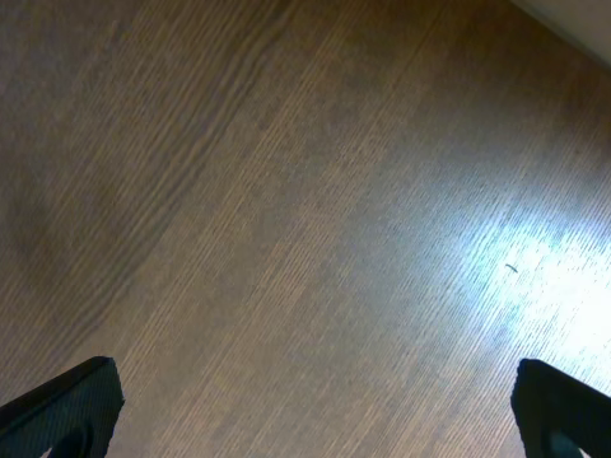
> What's the camera depth reading for point (78, 289)? (Unit: millimetres) Digits only.
273
> How far is point (344, 130) located from point (37, 126)? (Unit: millimetres) Digits only.
199
> Point (158, 276) is how far from the camera? (Unit: millimetres) Digits only.
276
> Depth reading at point (344, 130)? (Unit: millimetres) Digits only.
278
> please estimate depth for point (466, 196)
(Unit: millimetres) Digits only.
285
> How far away from the viewer does point (257, 293) sit? (Unit: millimetres) Digits only.
280
> Tell me the distance between point (158, 276) and point (78, 289). (Unit: millimetres) Digits only.
53
